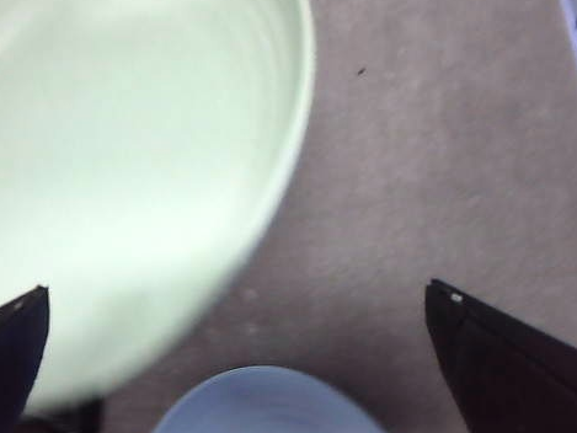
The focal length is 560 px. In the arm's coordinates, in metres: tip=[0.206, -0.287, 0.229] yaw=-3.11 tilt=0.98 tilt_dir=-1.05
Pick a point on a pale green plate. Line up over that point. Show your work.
Pale green plate: at (91, 135)
Where the gripper would land: (484, 392)
Gap right in the picture ≈ -0.099 m
Gap up in the picture ≈ 0.097 m
Picture right, in the arm's axes = (cos(yaw), sin(yaw)) = (cos(-3.11), sin(-3.11)) = (-1.000, -0.032)
Picture up, in the arm's axes = (-sin(yaw), cos(yaw)) = (0.032, -1.000)
Move = gap right · picture right + gap up · picture up = -0.099 · (-1.000, -0.032) + 0.097 · (0.032, -1.000) = (0.102, -0.094) m
Goal = tip + move = (0.206, -0.287) + (0.102, -0.094) = (0.308, -0.381) m
Distance to move = √(0.102² + (-0.094)²) = 0.139 m
Lined up already (within 0.02 m)? 0.139 ≥ 0.02, so no
